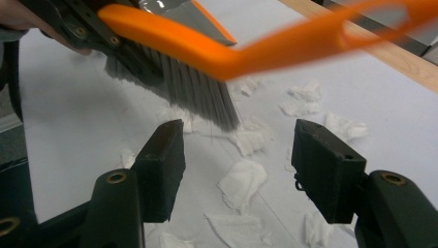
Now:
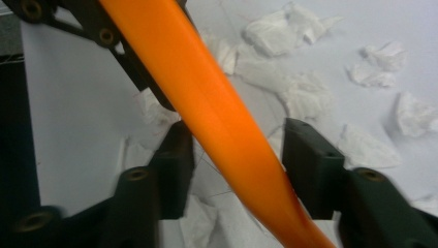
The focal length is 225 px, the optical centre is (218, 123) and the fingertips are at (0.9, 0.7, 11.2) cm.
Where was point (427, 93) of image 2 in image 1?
[346, 110]
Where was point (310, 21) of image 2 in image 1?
[243, 80]
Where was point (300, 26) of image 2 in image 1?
[235, 85]
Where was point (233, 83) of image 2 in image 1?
[194, 138]
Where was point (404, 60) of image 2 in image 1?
[321, 91]
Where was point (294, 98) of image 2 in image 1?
[243, 138]
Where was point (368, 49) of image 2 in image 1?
[292, 89]
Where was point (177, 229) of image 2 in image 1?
out of view
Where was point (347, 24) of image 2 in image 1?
[274, 75]
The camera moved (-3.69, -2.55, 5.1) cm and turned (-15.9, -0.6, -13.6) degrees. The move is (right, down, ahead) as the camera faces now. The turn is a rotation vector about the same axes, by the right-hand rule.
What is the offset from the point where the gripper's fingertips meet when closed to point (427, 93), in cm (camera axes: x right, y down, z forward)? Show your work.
In image 1: (346, 110)
Lens distortion: small
Without the rotation = (346, 110) rotated by (15.9, 0.6, 13.6) degrees = (361, 78)
Shift in x = 361 - 427 = -66 px
Pixels from centre = 361 - 218 = 143 px
Depth = (focal length × move right - pixels from centre × move ahead) / shift = (225 × (-3.69) - 143 × 5.1) / (-66) = (-830.25 - 729.3) / (-66) = -1559.55 / (-66) = 23.6 cm
Right of the camera ≈ 22.1 cm
Down from the camera ≈ -3.2 cm
From the fingertips = (right, down, depth) - fingertips = (22.1, -3.2, 23.6) - (0.9, 0.7, 11.2) = (21.2, -3.9, 12.4) cm
Between the fingers? no
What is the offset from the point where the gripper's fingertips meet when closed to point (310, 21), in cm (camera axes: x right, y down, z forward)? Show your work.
In image 1: (243, 80)
Lens distortion: small
Without the rotation = (243, 80) rotated by (15.9, 0.6, 13.6) degrees = (266, 19)
Shift in x = 266 - 310 = -44 px
Pixels from centre = 266 - 218 = 48 px
Depth = (focal length × move right - pixels from centre × move ahead) / shift = (225 × (-3.69) - 48 × 5.1) / (-44) = (-830.25 - 244.8) / (-44) = -1075.05 / (-44) = 24.4 cm
Right of the camera = (x - centre x) × depth / focal length = (310 - 218) × 24.4 / 225 = 10.0 cm
Down from the camera = (y - centre y) × depth / focal length = (21 - 123) × 24.4 / 225 = -11.1 cm
From the fingertips = (right, down, depth) - fingertips = (10.0, -11.1, 24.4) - (0.9, 0.7, 11.2) = (9.1, -11.8, 13.2) cm
Between the fingers? no
